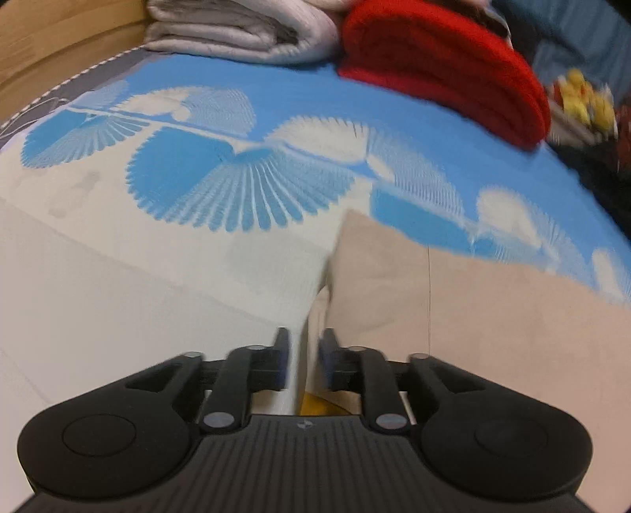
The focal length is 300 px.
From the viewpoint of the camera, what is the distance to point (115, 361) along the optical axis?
18.5 cm

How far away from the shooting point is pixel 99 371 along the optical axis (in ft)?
0.581

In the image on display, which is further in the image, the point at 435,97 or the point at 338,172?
the point at 435,97

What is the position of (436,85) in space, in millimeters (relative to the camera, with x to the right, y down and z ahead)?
(322, -440, 587)

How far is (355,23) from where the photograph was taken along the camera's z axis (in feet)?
1.695

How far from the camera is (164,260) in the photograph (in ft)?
0.817

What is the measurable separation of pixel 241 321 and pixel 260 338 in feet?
0.069

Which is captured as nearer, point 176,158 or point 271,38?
point 176,158

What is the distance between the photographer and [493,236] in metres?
0.353

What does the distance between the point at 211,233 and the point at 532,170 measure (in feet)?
2.424

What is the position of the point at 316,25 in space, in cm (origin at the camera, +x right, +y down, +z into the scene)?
(2.1, -54.4, 51.6)

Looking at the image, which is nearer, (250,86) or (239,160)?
(239,160)

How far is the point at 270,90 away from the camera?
0.510 meters

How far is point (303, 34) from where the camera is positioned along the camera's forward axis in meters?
0.531

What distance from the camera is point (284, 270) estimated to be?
26.5 centimetres

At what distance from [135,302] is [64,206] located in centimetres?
18.8

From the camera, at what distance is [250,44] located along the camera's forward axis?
587mm

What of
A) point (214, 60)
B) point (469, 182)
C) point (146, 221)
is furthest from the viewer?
point (214, 60)

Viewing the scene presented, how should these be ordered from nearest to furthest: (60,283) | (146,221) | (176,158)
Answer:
(60,283), (146,221), (176,158)

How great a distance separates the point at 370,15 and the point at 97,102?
631 mm

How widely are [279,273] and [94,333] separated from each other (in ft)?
0.573

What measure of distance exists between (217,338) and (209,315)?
0.83 inches

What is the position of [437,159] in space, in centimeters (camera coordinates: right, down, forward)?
(22.3, -17.7, 44.9)
